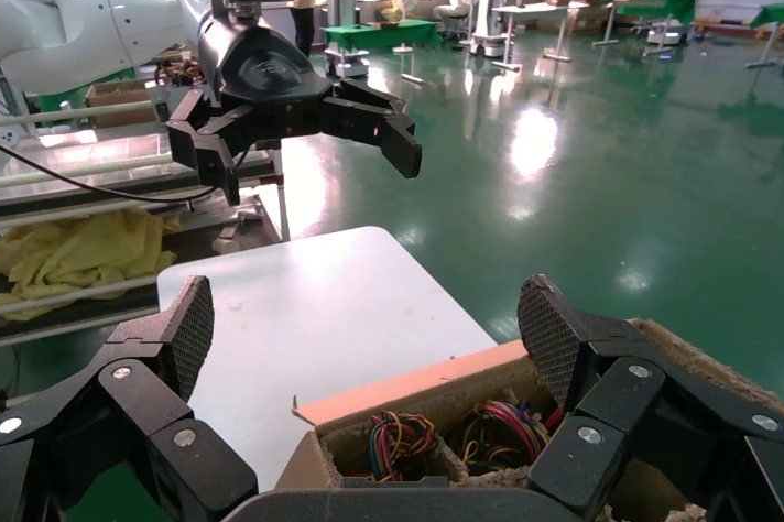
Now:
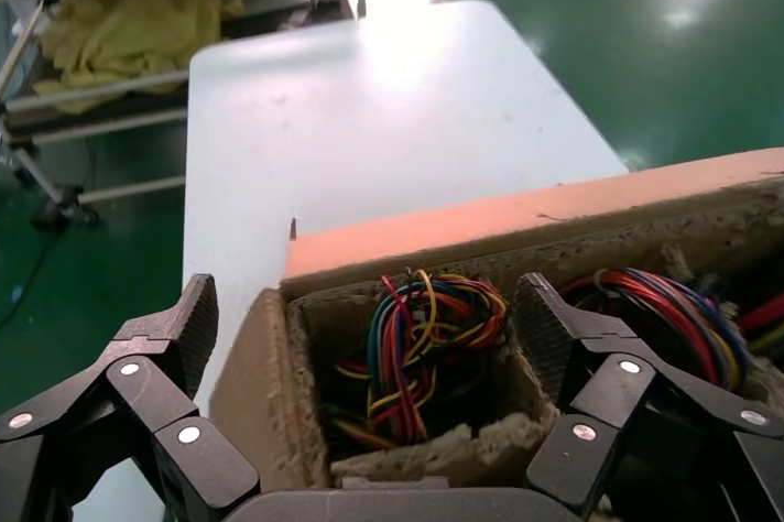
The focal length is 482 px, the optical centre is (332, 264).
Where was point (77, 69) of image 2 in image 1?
[33, 283]
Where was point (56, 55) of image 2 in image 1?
[11, 272]
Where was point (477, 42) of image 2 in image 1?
[378, 258]
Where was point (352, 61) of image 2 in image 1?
[289, 274]
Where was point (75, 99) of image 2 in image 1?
[25, 308]
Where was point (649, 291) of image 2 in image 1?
[498, 410]
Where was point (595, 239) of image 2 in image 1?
[470, 387]
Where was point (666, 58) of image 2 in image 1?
[512, 252]
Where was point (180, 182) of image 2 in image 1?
hidden
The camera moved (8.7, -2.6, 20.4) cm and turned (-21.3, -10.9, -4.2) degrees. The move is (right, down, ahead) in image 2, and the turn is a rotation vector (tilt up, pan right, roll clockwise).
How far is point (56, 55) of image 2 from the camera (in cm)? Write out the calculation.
Same point in image 1: (11, 272)
Lens distortion: small
With the camera's turn undone = (11, 272) rotated by (21.3, 10.9, 4.2) degrees = (120, 73)
Disparity in x = 120 - 56 = 64 px
Pixels from centre = 120 - 332 = -212 px
Depth = (focal length × move right - pixels from centre × move ahead) / disparity = (482 × 8.7 - (-212) × 20.4) / 64 = (4193.4 - (-4324.8)) / 64 = 8518.2 / 64 = 133.1 cm
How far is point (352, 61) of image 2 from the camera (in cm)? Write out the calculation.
Same point in image 1: (289, 274)
Lens distortion: small
With the camera's turn undone = (289, 274) rotated by (21.3, 10.9, 4.2) degrees = (389, 87)
Disparity in x = 389 - 352 = 37 px
Pixels from centre = 389 - 332 = 57 px
Depth = (focal length × move right - pixels from centre × move ahead) / disparity = (482 × 8.7 - 57 × 20.4) / 37 = (4193.4 - 1162.8) / 37 = 3030.6 / 37 = 81.9 cm
